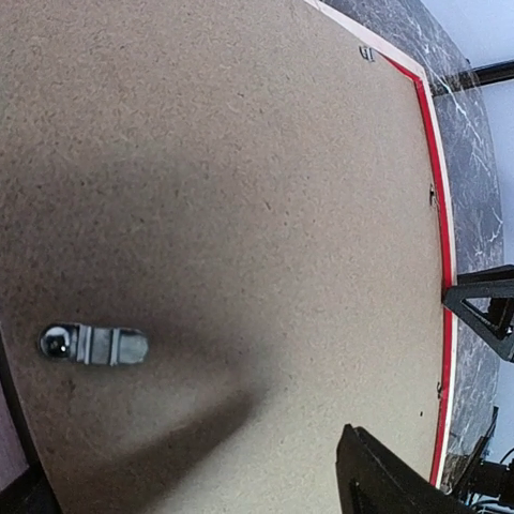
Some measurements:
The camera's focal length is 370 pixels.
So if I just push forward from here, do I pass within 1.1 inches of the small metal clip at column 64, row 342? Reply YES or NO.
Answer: NO
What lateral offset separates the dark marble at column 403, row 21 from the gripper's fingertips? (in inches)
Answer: right by 7.8
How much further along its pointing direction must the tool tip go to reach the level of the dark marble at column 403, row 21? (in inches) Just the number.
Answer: 11.7
